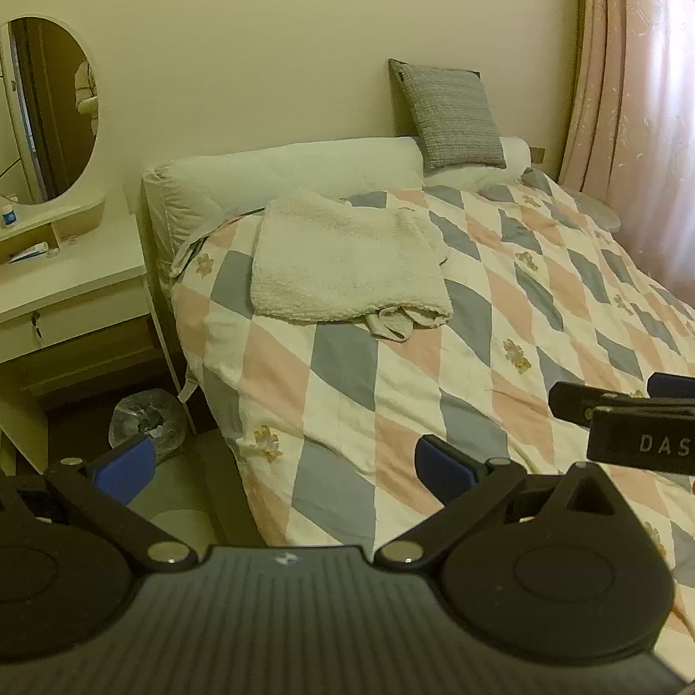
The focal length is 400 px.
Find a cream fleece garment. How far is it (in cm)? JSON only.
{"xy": [341, 262], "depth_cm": 78.9}
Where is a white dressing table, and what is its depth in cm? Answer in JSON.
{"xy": [43, 299], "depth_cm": 80.2}
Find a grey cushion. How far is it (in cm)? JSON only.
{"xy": [452, 117], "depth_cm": 110.4}
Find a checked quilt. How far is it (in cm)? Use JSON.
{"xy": [480, 342], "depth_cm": 72.8}
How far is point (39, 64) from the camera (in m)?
2.36
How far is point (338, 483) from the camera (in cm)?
55.6
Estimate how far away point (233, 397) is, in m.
0.70
